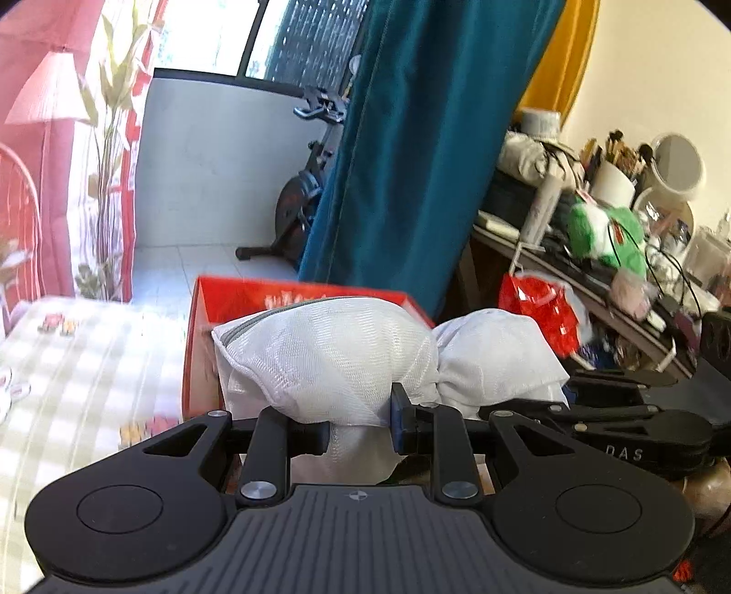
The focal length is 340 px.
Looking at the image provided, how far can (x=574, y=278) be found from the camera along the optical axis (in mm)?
526

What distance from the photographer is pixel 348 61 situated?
6.186 ft

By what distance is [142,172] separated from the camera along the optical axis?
152.2cm

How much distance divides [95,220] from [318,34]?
1941 mm

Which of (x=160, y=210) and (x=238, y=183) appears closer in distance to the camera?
(x=160, y=210)

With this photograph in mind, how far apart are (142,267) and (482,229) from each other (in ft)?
5.545

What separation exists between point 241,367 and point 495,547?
10.0 cm

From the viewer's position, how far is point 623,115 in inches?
26.14

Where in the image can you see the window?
(214, 36)

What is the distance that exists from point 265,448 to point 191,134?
2.015m

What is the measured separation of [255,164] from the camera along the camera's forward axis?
1.842 metres

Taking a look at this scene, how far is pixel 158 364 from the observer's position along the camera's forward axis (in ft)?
1.336

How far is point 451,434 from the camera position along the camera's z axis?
81mm

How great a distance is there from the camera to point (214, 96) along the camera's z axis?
4.946 feet

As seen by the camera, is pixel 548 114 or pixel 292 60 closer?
pixel 548 114

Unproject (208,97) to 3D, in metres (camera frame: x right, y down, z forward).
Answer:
(-0.843, -1.171, 1.496)

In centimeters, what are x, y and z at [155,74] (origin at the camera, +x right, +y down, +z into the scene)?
(-111.9, -127.8, 128.2)

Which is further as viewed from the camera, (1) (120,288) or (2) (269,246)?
(2) (269,246)
